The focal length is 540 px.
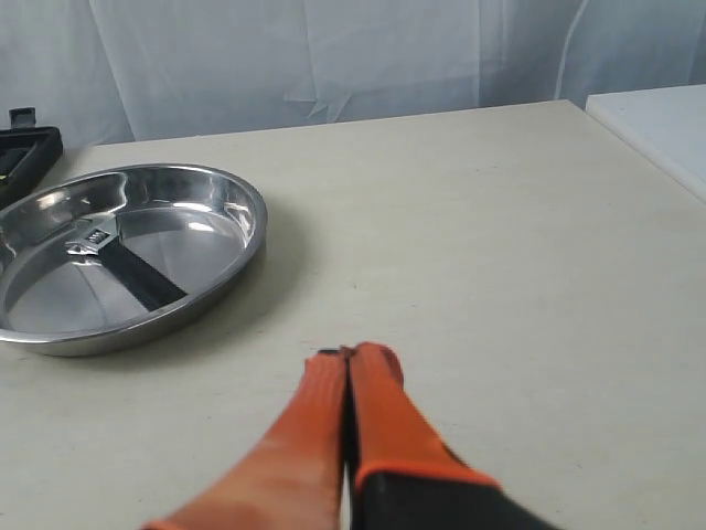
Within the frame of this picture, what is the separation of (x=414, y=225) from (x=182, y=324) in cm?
21.5

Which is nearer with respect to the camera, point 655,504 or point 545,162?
point 655,504

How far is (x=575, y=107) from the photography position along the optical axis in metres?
0.683

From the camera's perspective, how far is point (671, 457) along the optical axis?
0.289 metres

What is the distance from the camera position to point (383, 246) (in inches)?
18.08

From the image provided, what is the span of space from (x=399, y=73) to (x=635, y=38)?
329mm

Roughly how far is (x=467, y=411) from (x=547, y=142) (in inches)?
15.10

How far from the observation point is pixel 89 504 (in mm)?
286

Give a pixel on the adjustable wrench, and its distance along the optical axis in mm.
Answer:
[122,266], 448 mm

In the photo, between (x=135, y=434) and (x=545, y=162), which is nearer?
(x=135, y=434)

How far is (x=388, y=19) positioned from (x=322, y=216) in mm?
329

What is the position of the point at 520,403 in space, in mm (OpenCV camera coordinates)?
(99, 95, 322)

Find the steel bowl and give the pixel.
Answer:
[237,260]

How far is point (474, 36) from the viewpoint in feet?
2.366

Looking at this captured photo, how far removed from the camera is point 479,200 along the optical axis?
51.2 cm

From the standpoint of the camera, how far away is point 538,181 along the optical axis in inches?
21.06

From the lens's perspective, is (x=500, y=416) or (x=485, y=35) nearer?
(x=500, y=416)

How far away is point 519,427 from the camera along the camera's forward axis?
0.309 m

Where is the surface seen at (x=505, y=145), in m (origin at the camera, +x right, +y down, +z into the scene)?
(0.172, -0.107, 0.606)
